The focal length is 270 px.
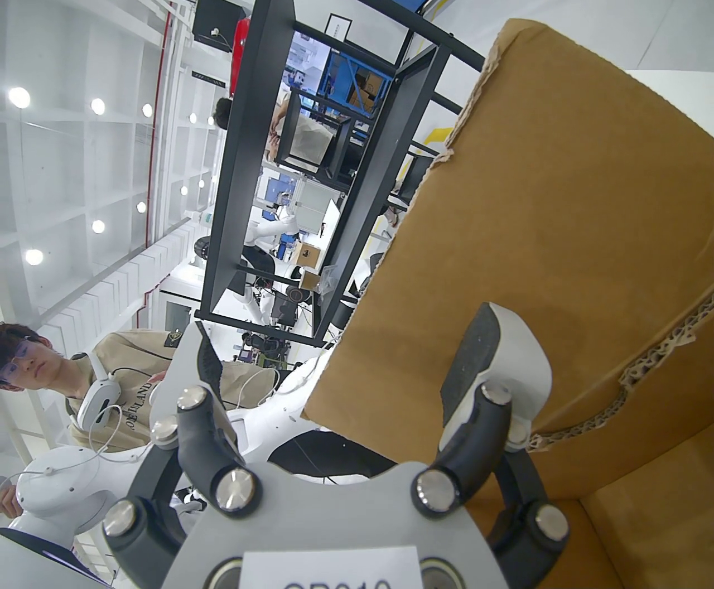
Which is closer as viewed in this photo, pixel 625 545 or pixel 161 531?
pixel 161 531

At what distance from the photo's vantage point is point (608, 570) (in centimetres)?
18.8

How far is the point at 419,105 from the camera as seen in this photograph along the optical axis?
551 mm

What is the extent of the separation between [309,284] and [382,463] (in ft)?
2.176

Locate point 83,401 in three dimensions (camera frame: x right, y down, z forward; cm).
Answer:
(-73.8, 28.9, 72.8)

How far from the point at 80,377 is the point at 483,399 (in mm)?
1139

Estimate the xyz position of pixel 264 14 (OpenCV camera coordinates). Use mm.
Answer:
(-150, -515, 448)

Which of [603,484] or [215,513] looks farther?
[603,484]

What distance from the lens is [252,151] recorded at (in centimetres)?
68.4

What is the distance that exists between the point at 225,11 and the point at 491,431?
4.325m

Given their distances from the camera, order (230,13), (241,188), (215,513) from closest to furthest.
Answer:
1. (215,513)
2. (241,188)
3. (230,13)

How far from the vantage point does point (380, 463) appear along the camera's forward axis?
0.924m

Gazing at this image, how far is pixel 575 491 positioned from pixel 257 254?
5.092 ft

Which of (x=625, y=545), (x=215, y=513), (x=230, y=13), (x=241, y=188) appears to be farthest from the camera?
(x=230, y=13)

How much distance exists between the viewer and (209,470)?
0.217ft

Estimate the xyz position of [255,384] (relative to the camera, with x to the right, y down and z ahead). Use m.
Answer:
(-0.306, 0.291, 0.903)

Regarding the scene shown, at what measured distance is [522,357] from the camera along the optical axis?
0.256 ft

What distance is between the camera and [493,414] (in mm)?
70

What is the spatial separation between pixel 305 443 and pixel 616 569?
806 millimetres

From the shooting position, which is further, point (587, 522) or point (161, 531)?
point (587, 522)

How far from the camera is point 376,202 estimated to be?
641 millimetres

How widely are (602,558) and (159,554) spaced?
324 mm

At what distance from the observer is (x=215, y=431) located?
0.244 feet
